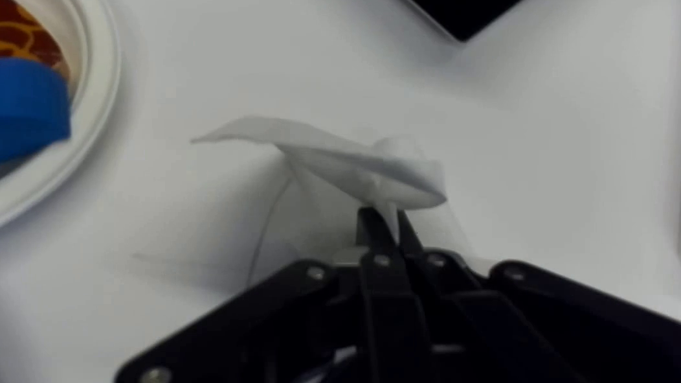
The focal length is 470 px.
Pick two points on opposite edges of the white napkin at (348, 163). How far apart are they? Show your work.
Actual span: about 8.3 cm
Edges: (249, 116), (437, 206)
Apparent span = sqrt((437 - 249)^2 + (206 - 116)^2) = 208 px
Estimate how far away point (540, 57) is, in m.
0.25
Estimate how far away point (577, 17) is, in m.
0.27
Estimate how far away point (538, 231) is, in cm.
20.4
